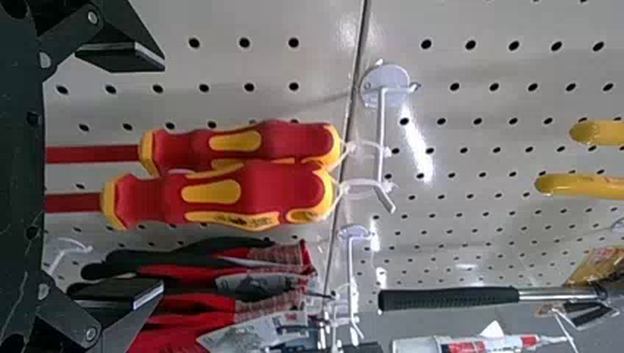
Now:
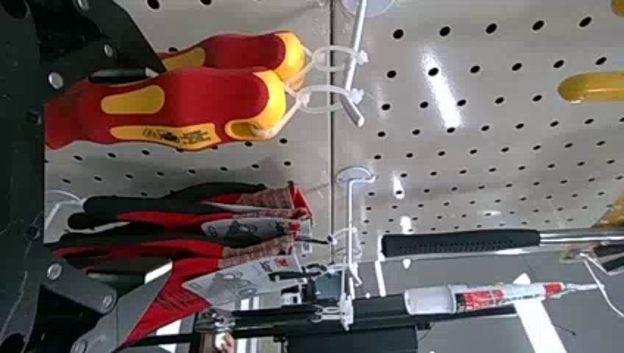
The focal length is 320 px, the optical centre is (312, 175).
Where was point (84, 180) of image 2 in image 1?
[95, 229]
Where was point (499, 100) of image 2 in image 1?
[482, 175]
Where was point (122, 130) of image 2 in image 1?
[197, 214]
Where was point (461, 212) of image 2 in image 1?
[446, 267]
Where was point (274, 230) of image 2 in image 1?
[283, 284]
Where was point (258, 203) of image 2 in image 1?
[269, 259]
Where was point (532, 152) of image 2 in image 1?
[508, 216]
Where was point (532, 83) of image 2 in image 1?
[508, 162]
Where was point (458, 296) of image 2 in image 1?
[443, 347]
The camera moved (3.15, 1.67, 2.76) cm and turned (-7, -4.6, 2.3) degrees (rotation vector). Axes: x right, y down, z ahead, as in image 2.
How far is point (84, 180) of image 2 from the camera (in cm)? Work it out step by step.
Same point in image 1: (95, 229)
Lens distortion: small
With the camera's turn undone = (95, 229) rotated by (7, 4.6, -2.3) degrees = (135, 195)
Shift in x = 135 − 84 = 51 px
Pixels from centre = 135 − 312 = -177 px
Depth = (focal length × move right − pixels from centre × move ahead) / shift = (320 × 3.15 − (-177) × 2.76) / 51 = (1008 − (-488.52)) / 51 = 1496.52 / 51 = 29.3 cm
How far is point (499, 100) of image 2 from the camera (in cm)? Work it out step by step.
Same point in image 1: (482, 175)
Lens distortion: small
With the camera's turn undone = (482, 175) rotated by (7, 4.6, -2.3) degrees = (517, 127)
Shift in y = 127 − 100 = 27 px
Pixels from centre = 127 − 175 = -48 px
Depth = (focal length × move down − pixels from centre × move ahead) / shift = (320 × 1.67 − (-48) × 2.76) / 27 = (534.4 − (-132.48)) / 27 = 666.88 / 27 = 24.7 cm
